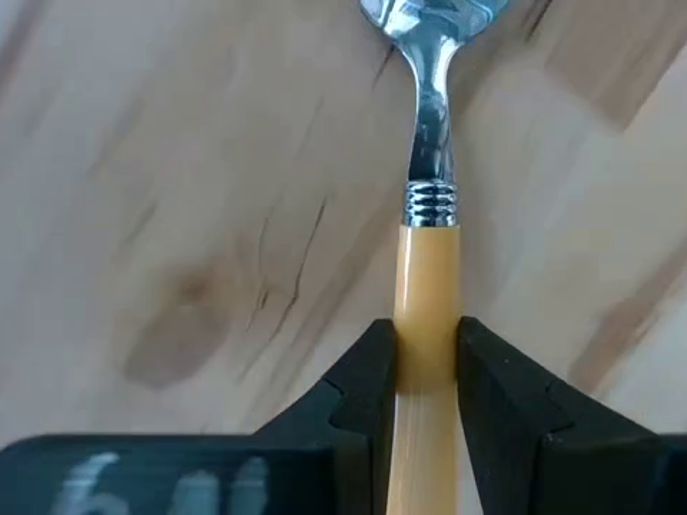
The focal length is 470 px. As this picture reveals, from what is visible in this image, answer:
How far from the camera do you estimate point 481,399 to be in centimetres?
7.9

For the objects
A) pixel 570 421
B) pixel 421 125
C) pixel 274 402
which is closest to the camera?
pixel 570 421

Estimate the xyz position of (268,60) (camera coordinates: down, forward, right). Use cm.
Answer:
(-4.2, 10.0, -1.6)

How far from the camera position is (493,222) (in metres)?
0.115

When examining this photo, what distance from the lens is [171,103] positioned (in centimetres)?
10.0

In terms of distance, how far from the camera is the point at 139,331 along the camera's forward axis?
11.2 cm

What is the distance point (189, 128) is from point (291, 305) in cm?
4.6

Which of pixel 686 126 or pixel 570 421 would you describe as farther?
pixel 686 126

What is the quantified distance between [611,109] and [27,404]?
0.518 ft

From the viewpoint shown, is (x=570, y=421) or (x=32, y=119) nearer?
(x=570, y=421)

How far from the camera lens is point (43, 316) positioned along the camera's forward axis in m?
0.109

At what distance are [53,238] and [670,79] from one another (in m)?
0.151

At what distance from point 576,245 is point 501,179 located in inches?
1.16

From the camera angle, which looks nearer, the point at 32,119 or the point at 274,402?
the point at 32,119

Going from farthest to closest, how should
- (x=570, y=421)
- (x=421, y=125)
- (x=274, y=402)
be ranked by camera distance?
(x=274, y=402) → (x=421, y=125) → (x=570, y=421)

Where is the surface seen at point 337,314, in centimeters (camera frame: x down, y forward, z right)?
(1.4, 11.7, -0.1)

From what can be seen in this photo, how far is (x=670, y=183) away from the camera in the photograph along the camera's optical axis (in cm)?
11.8

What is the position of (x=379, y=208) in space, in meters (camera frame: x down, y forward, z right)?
(-0.012, 0.111, 0.009)

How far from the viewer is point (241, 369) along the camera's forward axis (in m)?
0.118

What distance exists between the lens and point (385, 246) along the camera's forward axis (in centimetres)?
11.4

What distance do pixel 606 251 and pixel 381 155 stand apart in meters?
0.069

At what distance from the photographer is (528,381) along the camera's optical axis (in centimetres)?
7.1

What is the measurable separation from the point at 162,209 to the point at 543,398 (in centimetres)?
8.6
